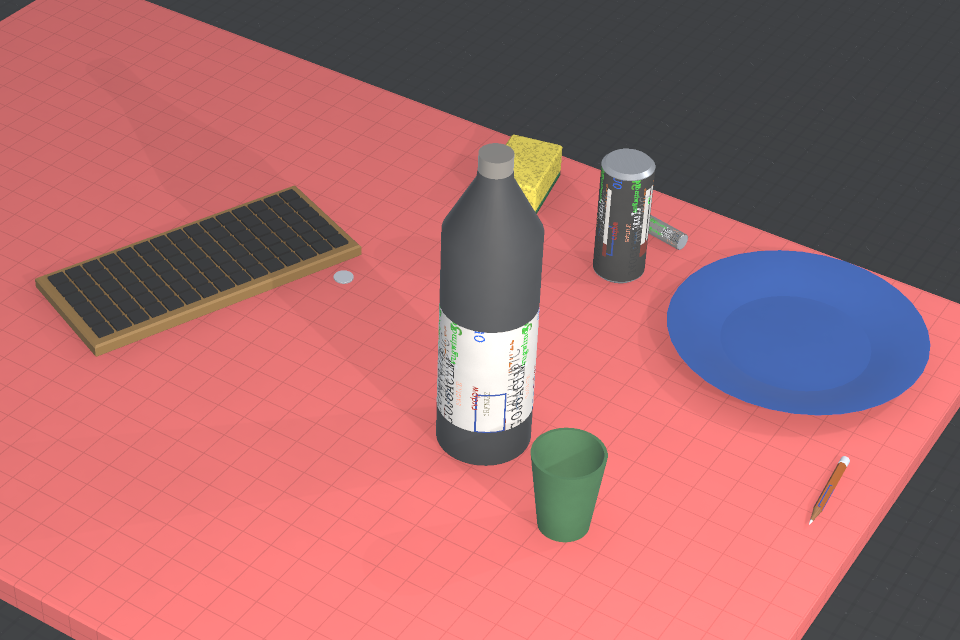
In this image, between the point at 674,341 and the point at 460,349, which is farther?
the point at 674,341

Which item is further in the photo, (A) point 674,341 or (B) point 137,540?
(A) point 674,341

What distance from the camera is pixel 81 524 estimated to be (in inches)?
69.31

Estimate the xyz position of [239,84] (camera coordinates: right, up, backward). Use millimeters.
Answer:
(-276, 270, -2325)

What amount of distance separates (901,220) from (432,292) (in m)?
1.683

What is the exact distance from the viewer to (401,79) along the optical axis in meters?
3.823

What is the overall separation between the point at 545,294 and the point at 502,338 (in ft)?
0.980

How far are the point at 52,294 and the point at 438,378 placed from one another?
1.400 ft

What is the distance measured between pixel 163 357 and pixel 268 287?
141 millimetres

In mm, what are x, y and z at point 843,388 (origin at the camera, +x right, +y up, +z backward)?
(346, -65, -1929)

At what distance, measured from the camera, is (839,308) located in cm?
202.8

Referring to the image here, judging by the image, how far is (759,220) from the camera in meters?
3.504

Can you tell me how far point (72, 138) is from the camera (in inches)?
87.70

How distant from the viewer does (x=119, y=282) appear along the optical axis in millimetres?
2007

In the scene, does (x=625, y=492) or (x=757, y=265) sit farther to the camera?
(x=757, y=265)

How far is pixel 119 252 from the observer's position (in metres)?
2.040

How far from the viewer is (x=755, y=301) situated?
2.033m

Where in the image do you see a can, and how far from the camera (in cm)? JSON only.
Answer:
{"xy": [623, 215], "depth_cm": 199.8}

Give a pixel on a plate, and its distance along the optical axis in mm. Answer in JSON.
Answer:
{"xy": [798, 332], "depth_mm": 1996}
